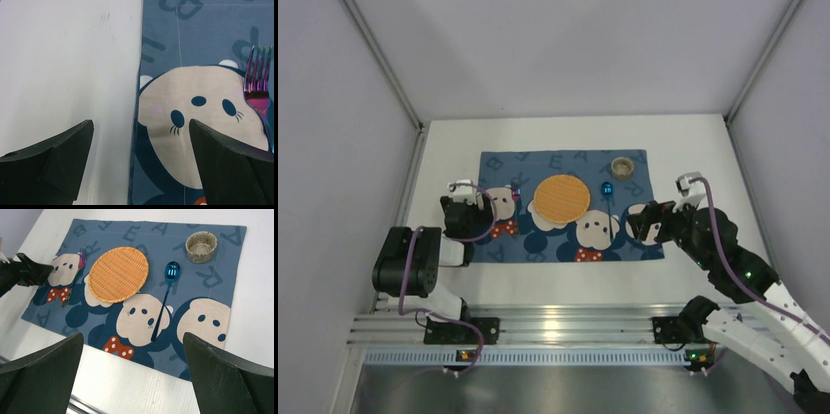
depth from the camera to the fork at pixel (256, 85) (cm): 18.4
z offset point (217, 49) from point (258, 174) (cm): 14.3
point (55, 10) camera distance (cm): 23.8
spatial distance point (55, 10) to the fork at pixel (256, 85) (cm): 28.2
